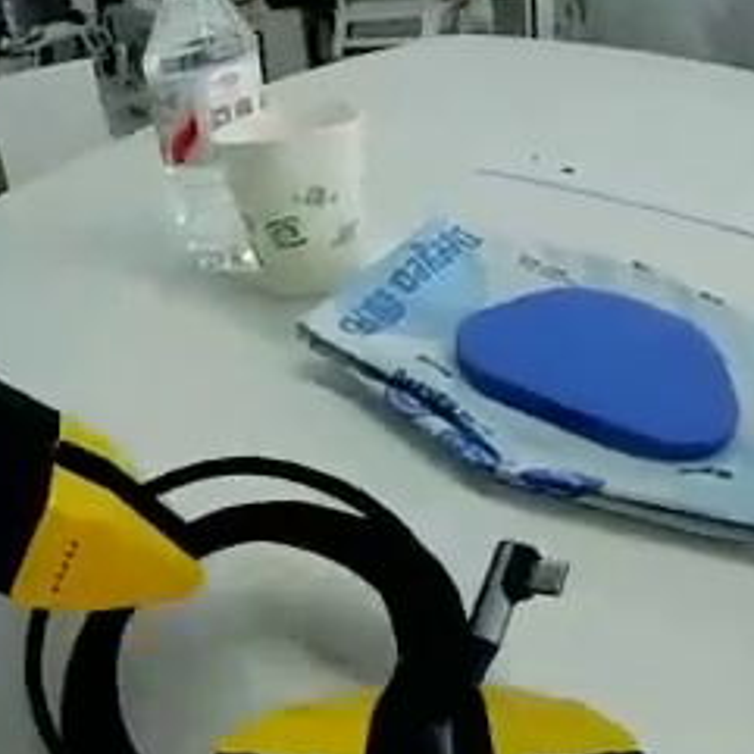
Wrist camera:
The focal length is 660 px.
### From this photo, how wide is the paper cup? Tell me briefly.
The real-world width of the paper cup is close to 0.061 metres.

